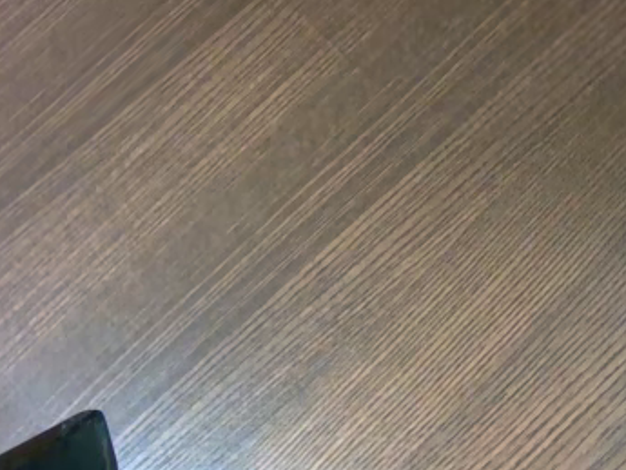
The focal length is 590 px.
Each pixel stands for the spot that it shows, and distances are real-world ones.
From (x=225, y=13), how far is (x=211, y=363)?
0.549ft

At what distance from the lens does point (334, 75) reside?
0.908ft

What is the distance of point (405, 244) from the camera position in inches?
10.08

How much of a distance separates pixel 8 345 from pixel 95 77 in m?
0.135

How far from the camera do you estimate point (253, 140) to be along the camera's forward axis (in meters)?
0.283

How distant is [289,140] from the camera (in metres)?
0.278

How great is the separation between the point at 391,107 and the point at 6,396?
0.221 m

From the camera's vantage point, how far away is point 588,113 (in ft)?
0.794

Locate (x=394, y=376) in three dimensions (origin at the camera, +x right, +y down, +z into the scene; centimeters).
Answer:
(3.6, 6.0, 24.9)

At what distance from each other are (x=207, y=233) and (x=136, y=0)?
0.127 meters

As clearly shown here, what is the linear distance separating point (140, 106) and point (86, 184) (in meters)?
0.046

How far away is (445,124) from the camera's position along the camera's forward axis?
0.259 metres

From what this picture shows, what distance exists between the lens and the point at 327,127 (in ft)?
0.899

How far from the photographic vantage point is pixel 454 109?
25.9 cm

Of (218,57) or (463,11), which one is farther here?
(218,57)

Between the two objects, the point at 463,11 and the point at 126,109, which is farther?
the point at 126,109

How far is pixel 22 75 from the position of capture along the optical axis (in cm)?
32.2

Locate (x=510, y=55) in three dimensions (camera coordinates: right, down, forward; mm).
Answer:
(90, -82, 255)

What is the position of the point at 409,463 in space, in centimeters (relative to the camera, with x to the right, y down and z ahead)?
(4.1, 9.5, 24.2)

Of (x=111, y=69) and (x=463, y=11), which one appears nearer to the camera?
(x=463, y=11)

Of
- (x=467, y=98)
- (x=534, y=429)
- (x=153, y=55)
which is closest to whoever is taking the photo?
(x=534, y=429)

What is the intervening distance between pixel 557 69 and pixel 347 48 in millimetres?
98

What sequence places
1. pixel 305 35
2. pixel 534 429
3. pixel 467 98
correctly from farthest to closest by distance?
pixel 305 35 > pixel 467 98 > pixel 534 429
